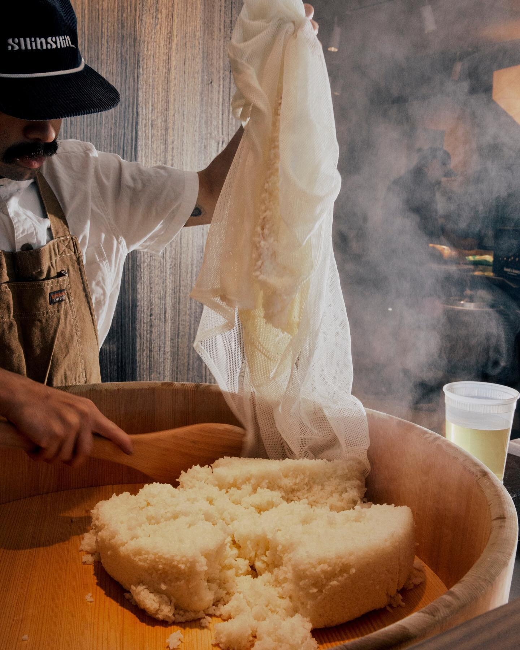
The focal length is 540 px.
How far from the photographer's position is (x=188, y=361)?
2508 mm

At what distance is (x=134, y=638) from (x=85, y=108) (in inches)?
38.3

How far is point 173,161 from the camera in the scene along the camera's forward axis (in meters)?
2.28

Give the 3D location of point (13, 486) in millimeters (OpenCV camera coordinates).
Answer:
(-540, 353, 1190)

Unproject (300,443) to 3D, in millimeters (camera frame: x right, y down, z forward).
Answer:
(85, 249, 1143)

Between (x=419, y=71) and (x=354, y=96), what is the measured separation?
0.44 meters

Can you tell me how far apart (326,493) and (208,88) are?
1.97m

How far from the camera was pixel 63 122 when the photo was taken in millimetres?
1885

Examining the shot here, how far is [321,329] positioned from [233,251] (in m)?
0.23

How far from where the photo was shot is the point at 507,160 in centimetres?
223

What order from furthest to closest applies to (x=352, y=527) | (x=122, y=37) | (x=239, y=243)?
(x=122, y=37)
(x=239, y=243)
(x=352, y=527)

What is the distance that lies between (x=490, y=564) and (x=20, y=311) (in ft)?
3.85

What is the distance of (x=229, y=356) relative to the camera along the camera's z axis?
1.24 m

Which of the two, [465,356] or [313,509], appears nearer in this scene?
[313,509]

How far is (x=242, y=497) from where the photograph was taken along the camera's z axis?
1030mm

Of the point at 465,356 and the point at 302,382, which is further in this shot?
the point at 465,356

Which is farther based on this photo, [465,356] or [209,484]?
[465,356]

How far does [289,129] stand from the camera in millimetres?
973

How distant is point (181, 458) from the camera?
116cm

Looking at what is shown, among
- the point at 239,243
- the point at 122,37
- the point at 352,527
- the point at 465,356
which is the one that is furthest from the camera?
the point at 465,356

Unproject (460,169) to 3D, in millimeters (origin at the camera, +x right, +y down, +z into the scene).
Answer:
(887, -688, 2400)

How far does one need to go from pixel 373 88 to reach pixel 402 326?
1.22m

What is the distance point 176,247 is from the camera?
93.6 inches
